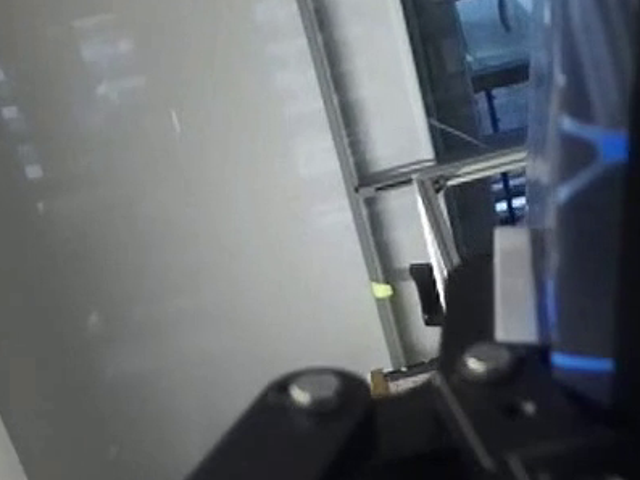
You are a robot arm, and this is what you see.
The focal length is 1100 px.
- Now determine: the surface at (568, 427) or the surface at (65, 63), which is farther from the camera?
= surface at (65, 63)
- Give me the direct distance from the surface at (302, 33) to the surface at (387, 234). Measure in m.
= 0.90
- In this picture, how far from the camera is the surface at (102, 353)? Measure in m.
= 4.57
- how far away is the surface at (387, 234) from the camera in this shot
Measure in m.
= 4.48
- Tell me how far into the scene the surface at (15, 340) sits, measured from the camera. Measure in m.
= 4.50
